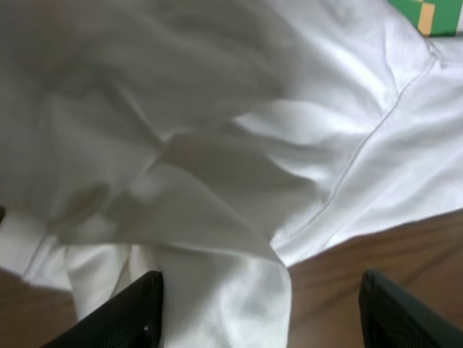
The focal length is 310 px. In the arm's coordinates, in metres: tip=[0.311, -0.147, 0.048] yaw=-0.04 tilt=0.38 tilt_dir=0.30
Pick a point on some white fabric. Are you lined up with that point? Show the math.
White fabric: pixel (209, 134)
Going straight down, the gripper lands at: (210, 208)
Gap right in the picture ≈ 0.002 m
Gap up in the picture ≈ 0.035 m
Picture right, in the arm's axes = (cos(yaw), sin(yaw)) = (cos(-0.04), sin(-0.04)) = (0.999, -0.040)
Picture up, in the arm's axes = (-sin(yaw), cos(yaw)) = (0.040, 0.999)
Move = gap right * picture right + gap up * picture up = 0.002 * (0.999, -0.040) + 0.035 * (0.040, 0.999) = (0.003, 0.035) m
Goal = tip + move = (0.311, -0.147) + (0.003, 0.035) = (0.314, -0.112) m
Distance to move = sqrt(0.003^2 + 0.035^2) = 0.035 m
Lined up (within 0.02 m)? 0.035 >= 0.02, so no
